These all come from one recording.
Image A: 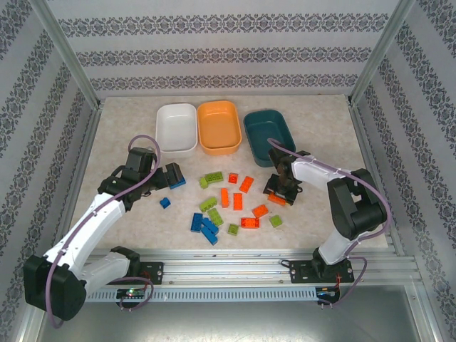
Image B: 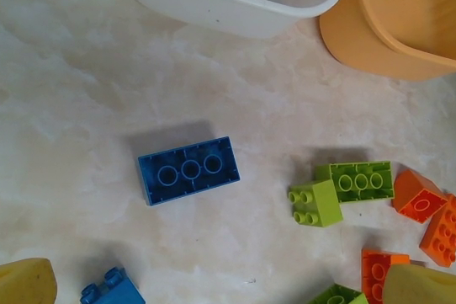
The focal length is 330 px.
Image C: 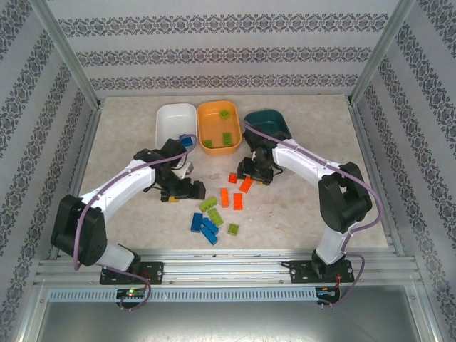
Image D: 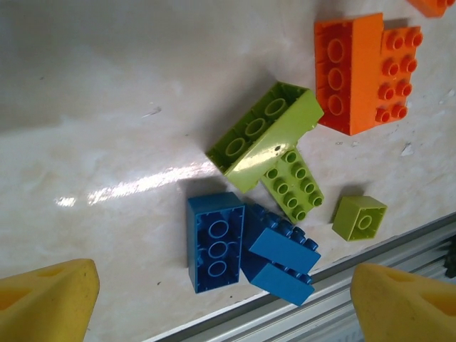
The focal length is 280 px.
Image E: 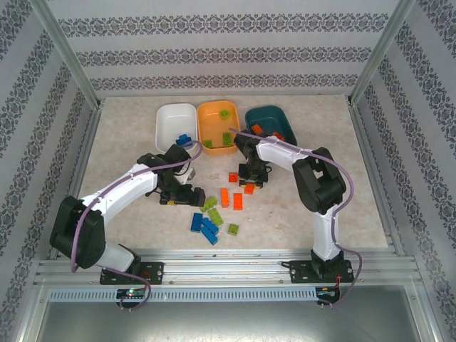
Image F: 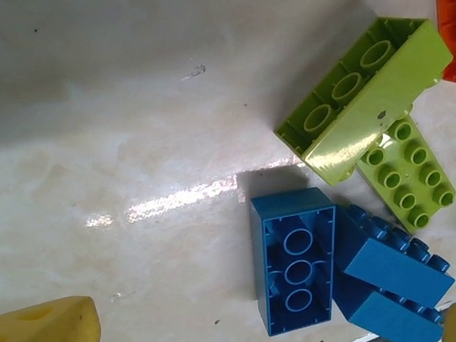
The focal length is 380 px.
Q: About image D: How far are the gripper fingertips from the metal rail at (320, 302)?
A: 24.6 cm
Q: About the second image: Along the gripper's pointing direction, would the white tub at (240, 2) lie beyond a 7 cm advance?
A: yes
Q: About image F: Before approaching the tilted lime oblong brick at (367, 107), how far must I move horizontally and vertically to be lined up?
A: right 3.3 cm, up 3.7 cm
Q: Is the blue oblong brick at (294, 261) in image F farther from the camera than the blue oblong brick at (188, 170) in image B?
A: no
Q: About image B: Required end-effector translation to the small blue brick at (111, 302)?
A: left 6.0 cm, down 8.1 cm, forward 5.9 cm
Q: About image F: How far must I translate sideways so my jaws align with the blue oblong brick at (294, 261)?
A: right 1.0 cm
